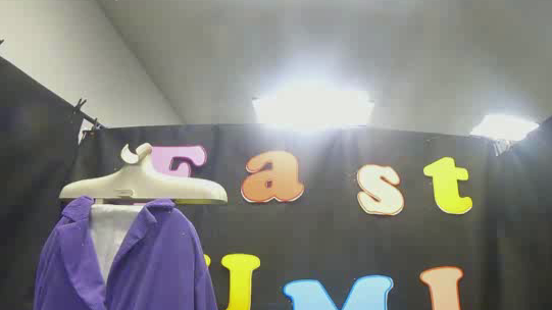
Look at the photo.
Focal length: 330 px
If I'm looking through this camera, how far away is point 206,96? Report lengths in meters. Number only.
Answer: 3.311
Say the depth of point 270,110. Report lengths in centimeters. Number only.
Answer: 302.6
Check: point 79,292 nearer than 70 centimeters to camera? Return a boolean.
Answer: True
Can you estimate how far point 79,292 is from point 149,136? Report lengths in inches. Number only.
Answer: 42.4
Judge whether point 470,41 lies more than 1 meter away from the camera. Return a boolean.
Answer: True
